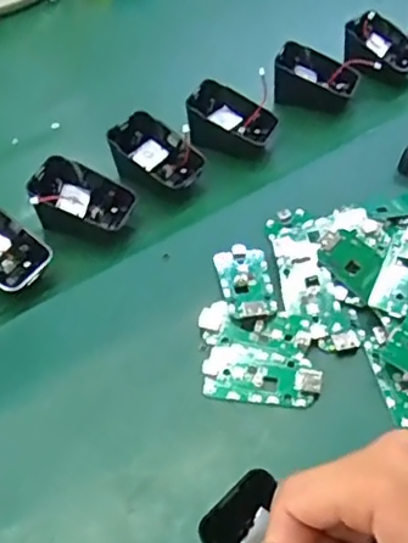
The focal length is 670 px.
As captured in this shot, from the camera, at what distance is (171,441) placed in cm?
36.1

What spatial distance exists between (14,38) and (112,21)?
16.7 centimetres

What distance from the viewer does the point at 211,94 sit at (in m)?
0.53

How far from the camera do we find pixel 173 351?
1.302ft

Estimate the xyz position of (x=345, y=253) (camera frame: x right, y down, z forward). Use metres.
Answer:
(0.088, -0.011, 0.422)

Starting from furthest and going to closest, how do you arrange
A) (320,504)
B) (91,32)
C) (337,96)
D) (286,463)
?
(91,32), (337,96), (286,463), (320,504)

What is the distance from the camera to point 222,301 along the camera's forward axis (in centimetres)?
40.9

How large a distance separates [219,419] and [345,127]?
0.30m

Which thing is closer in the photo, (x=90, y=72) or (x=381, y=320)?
(x=381, y=320)

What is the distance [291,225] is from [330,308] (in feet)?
0.25

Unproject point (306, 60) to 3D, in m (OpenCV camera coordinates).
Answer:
(0.087, -0.179, 0.571)

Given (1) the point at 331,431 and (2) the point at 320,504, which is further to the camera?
(1) the point at 331,431

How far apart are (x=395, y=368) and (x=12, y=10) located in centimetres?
57.1

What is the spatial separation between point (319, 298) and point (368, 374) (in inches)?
2.08

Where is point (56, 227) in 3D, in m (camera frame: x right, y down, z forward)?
(-0.104, -0.031, 0.476)

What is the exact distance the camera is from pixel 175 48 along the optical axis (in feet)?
2.97

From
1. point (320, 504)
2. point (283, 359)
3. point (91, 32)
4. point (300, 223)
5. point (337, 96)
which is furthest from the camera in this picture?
point (91, 32)

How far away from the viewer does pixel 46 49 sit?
76.5cm

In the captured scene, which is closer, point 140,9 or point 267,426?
point 267,426

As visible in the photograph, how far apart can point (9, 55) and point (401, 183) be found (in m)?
0.45

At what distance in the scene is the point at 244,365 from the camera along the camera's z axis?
384 mm

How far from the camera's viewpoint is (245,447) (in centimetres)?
35.6

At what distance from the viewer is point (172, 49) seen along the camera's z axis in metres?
0.90
